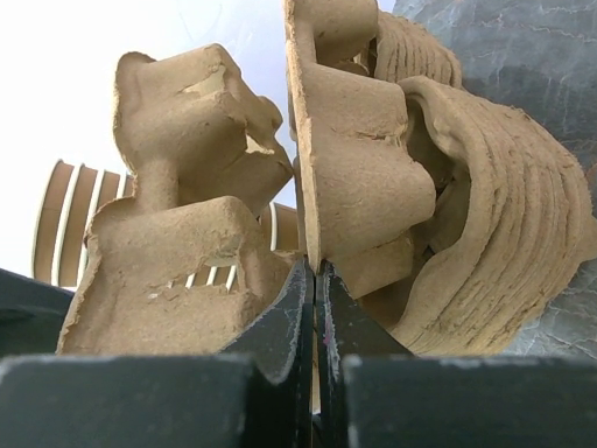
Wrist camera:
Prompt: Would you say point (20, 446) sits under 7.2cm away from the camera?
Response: Yep.

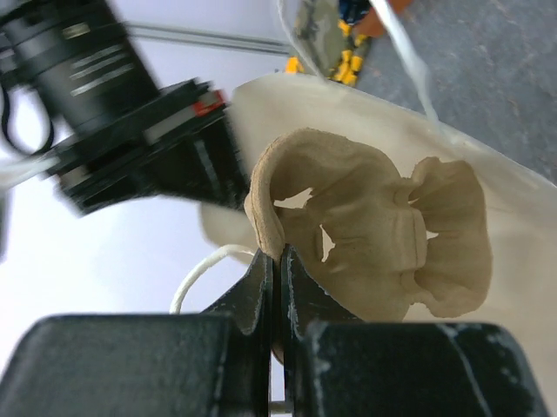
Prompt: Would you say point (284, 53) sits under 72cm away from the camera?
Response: Nope.

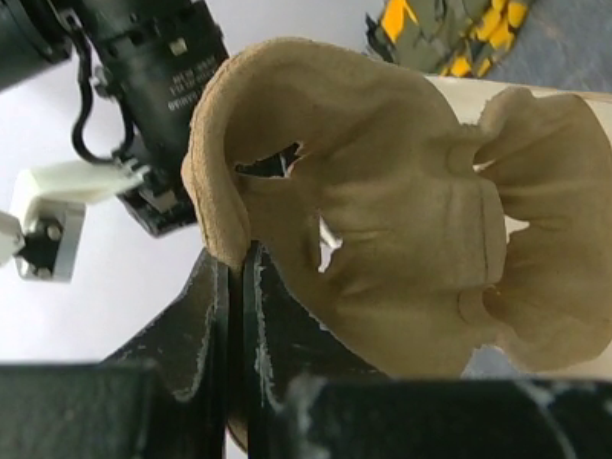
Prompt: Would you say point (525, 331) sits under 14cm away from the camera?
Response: Nope.

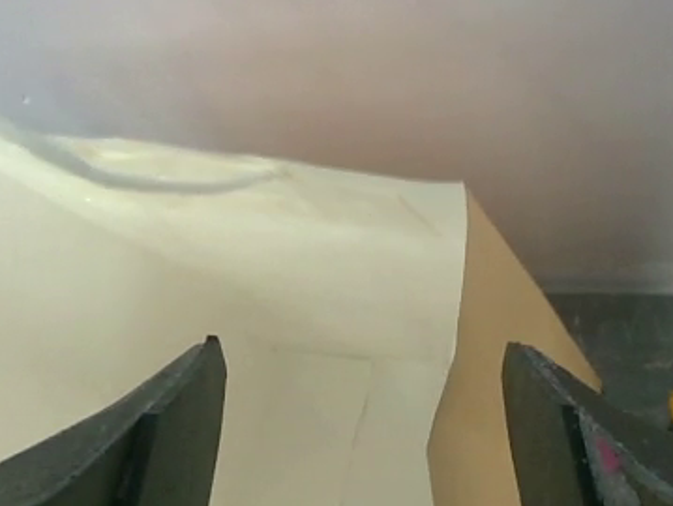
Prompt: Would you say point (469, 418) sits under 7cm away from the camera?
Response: Nope.

